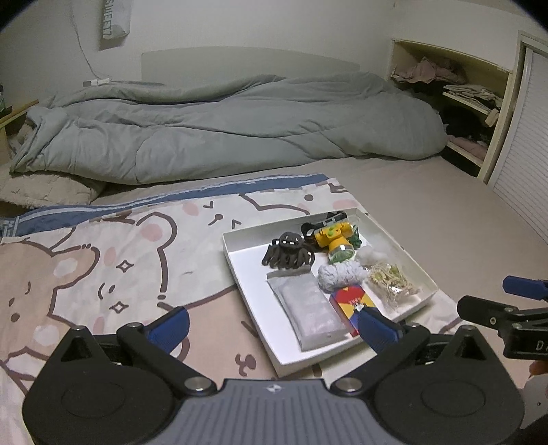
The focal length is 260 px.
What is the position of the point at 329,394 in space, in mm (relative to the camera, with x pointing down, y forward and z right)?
(37, 57, 14)

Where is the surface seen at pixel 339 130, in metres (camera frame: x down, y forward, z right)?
(-0.432, 0.837, 0.240)

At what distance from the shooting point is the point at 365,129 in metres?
0.877

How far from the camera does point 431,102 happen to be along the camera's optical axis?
1.038 metres

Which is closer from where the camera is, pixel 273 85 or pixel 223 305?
pixel 223 305

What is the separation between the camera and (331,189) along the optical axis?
66.6cm

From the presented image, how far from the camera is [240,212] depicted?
1.855 ft

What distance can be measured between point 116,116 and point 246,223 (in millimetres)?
585

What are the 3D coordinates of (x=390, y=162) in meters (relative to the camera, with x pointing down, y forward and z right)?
(-0.369, 0.950, 0.492)

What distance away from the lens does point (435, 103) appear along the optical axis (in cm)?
104.3

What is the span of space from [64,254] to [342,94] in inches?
48.22

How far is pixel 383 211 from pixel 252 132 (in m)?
0.465

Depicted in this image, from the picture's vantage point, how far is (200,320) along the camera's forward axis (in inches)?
14.76

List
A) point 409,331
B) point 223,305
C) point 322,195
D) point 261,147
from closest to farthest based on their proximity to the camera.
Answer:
point 409,331 < point 223,305 < point 322,195 < point 261,147

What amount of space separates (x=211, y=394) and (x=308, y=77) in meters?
1.243

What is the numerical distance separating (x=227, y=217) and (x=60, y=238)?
0.421 m

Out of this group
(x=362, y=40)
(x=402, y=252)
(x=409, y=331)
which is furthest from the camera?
(x=362, y=40)

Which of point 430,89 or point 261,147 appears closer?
point 261,147

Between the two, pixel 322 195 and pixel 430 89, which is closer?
pixel 322 195

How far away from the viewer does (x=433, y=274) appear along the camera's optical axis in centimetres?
50.0

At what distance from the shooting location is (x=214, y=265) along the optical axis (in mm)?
465

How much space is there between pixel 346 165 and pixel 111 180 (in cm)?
77.6

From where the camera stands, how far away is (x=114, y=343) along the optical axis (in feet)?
0.270
